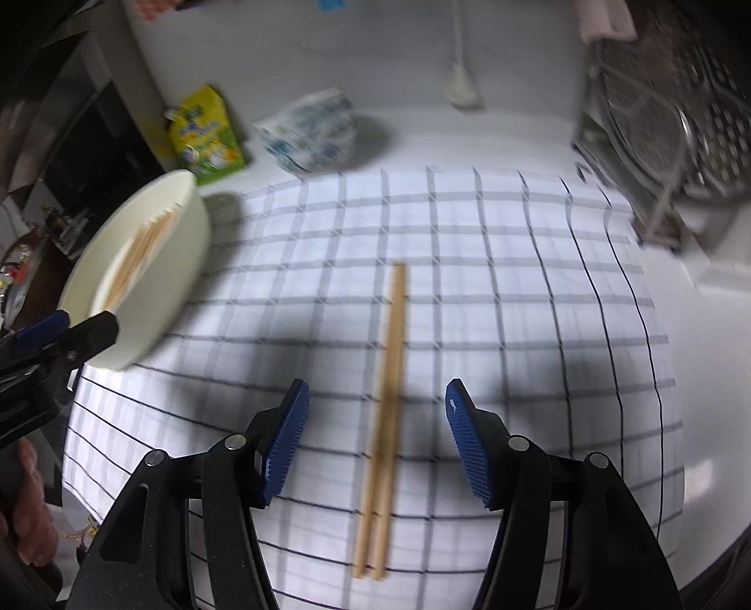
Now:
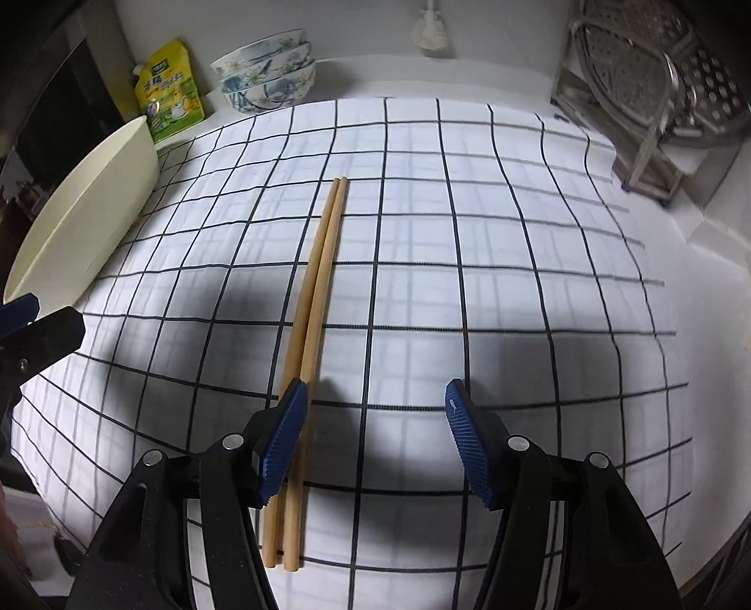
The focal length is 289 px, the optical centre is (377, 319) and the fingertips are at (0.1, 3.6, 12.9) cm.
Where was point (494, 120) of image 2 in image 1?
[526, 190]
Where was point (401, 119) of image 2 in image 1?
[443, 188]
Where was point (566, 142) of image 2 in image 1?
[590, 211]
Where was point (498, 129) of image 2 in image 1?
[530, 203]
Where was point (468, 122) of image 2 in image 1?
[502, 192]
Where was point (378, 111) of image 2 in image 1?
[421, 183]
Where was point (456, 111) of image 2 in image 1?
[493, 185]
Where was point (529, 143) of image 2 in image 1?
[556, 213]
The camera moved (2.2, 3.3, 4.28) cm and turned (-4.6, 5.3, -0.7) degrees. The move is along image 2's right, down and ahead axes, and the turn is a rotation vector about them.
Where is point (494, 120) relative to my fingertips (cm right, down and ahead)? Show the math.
Same point in image 1: (526, 190)
Lens distortion: too large to triangulate
Depth by eye: about 19.2 cm
Right of the camera: about 10.2 cm
Down from the camera: about -17.4 cm
Offset = (right, down, depth) - fingertips = (10.2, -17.4, 19.2) - (0.1, 3.6, 12.9) = (10.1, -21.0, 6.3) cm
Is that point where the fingertips would close? no
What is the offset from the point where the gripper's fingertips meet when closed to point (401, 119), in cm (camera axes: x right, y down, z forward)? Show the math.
Same point in image 1: (443, 188)
Lens distortion: too large to triangulate
Depth by eye: about 21.0 cm
Right of the camera: about 2.1 cm
Down from the camera: about -17.7 cm
Offset = (right, down, depth) - fingertips = (2.1, -17.7, 21.0) - (0.1, 3.6, 12.9) = (2.0, -21.3, 8.1) cm
Is that point where the fingertips would close? no
